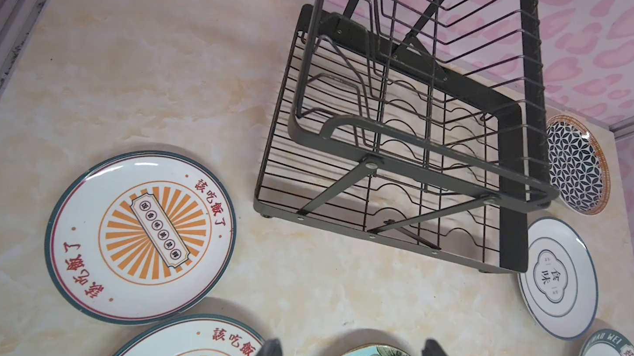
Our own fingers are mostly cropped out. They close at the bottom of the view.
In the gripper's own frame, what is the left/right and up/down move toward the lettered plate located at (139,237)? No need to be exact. left 24 cm / down 11 cm
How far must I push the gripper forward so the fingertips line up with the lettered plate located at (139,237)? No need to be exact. about 21 cm
